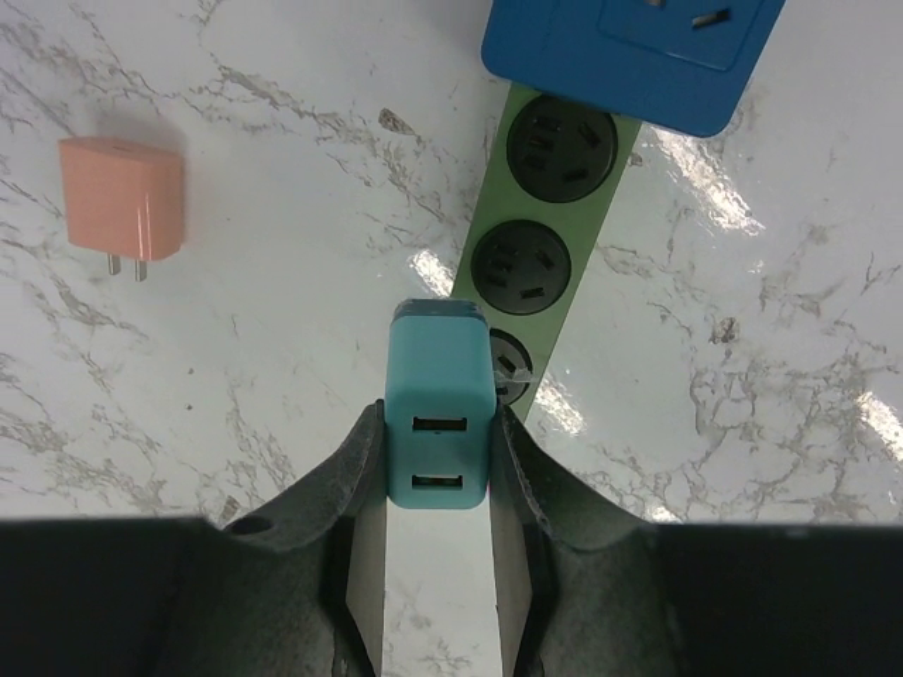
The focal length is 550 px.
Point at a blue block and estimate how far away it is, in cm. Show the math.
Location: (663, 62)
Edges: (488, 68), (752, 68)
Span in the image = 752 - 488 = 264 px
True span ~ 5.7 cm
Distance = focal length * true span / span in the image = 550 * 5.7 / 264 = 11.9 cm
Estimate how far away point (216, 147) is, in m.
0.233
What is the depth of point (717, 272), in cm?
22.5
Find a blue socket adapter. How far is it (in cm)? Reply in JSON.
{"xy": [440, 384], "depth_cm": 12.6}
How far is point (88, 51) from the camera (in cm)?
22.5
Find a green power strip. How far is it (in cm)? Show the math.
Location: (502, 203)
Edges: (469, 232), (582, 270)
Span in the image = sqrt((582 - 469)**2 + (270 - 232)**2) = 119 px
True span ~ 4.4 cm
Distance = focal length * true span / span in the image = 550 * 4.4 / 119 = 20.3 cm
